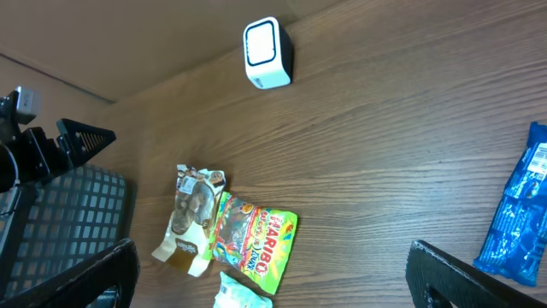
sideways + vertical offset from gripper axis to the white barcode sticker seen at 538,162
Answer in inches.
Right 12.4 inches / down 2.9 inches
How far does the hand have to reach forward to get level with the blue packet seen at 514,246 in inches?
6.8 inches
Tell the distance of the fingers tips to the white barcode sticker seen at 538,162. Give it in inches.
15.4 inches
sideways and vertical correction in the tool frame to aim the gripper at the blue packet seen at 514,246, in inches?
Right 11.0 inches / down 6.2 inches
